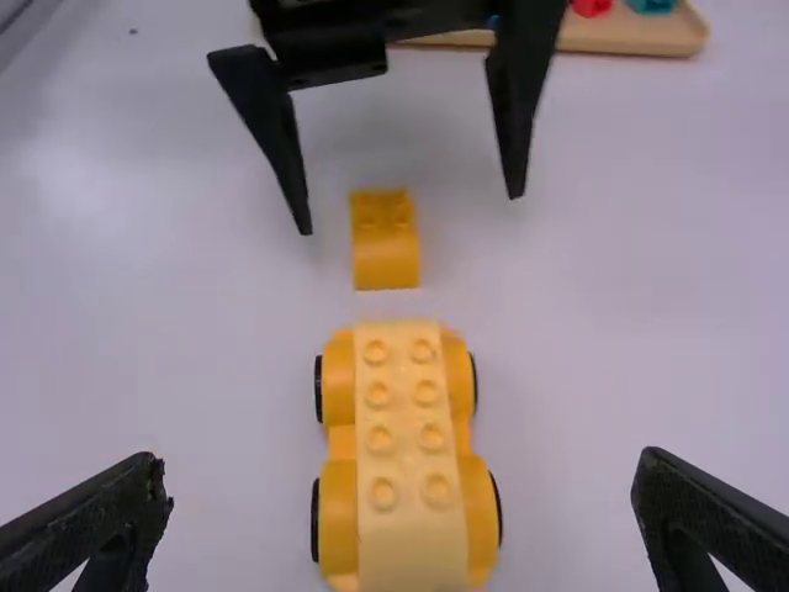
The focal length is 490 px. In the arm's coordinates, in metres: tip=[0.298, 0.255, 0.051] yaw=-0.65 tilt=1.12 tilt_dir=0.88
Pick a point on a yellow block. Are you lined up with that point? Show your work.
Yellow block: at (382, 215)
Spot straight below the gripper: (387, 540)
Gap right in the picture ≈ -0.003 m
Gap up in the picture ≈ 0.147 m
Picture right, in the arm's axes = (cos(yaw), sin(yaw)) = (cos(-0.65), sin(-0.65)) = (0.796, -0.605)
Picture up, in the arm's axes = (-sin(yaw), cos(yaw)) = (0.605, 0.796)
Move = gap right × picture right + gap up × picture up = -0.003 × (0.796, -0.605) + 0.147 × (0.605, 0.796) = (0.087, 0.119) m
Goal = tip + move = (0.298, 0.255) + (0.087, 0.119) = (0.385, 0.374) m
Distance to move = √(0.087² + 0.119²) = 0.147 m
Lined up (within 0.02 m)? 0.147 ≥ 0.02, so no
